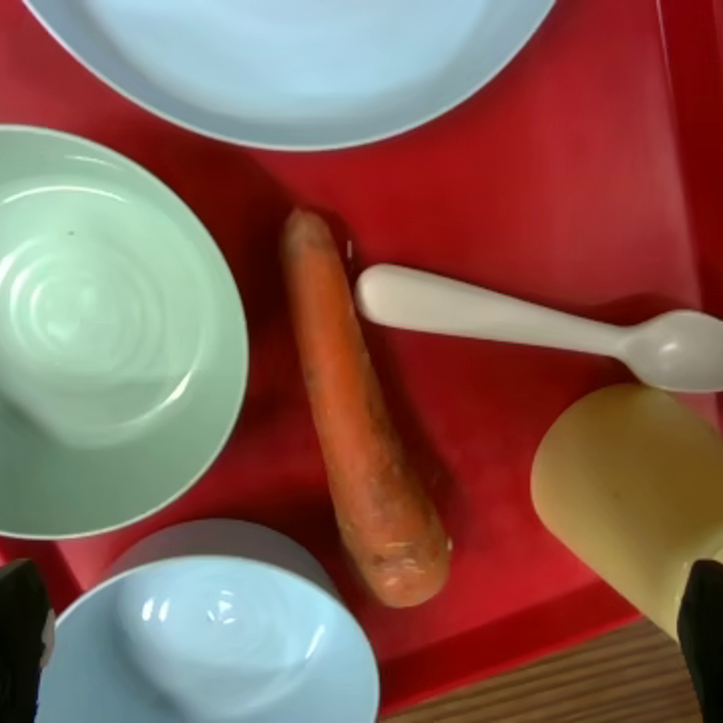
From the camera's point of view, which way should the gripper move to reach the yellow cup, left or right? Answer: right
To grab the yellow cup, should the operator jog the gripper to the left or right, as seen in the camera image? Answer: right
